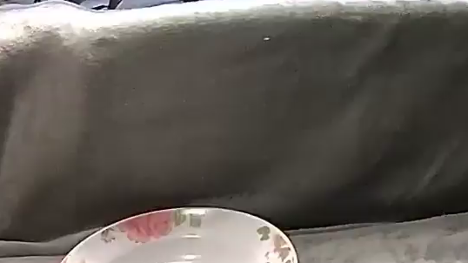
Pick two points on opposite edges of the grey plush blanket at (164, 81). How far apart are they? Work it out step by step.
Actual span ≈ 16.8 cm
Edge pixels: (161, 6), (170, 206)
Span in pixels = sqrt((170 - 161)^2 + (206 - 6)^2) = 200 px
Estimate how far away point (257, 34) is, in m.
0.41
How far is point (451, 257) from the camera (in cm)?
40.9
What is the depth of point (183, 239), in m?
0.43
